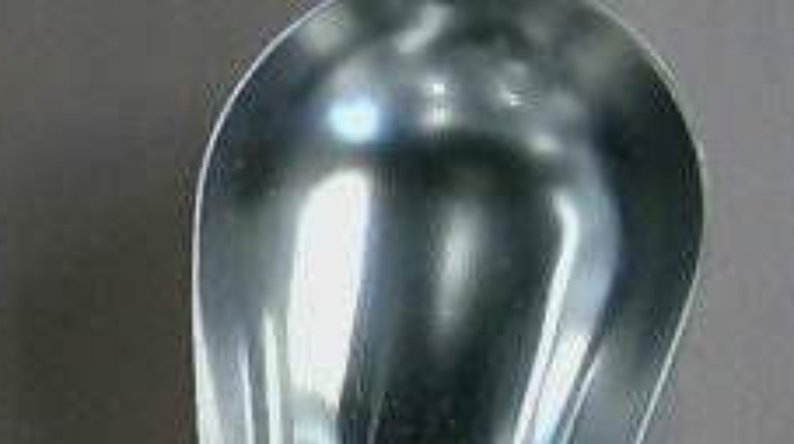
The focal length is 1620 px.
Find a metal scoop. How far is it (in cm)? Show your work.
Location: (438, 358)
Edges: (204, 160), (697, 160)
Size in the image = 697 - 204 = 493 px
Physical size ≈ 9.2 cm
Depth = focal length * physical size / size in the image = 1620 * 9.2 / 493 = 30.2 cm
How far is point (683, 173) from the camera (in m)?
0.301
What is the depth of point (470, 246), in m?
0.321
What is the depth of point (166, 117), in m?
0.347
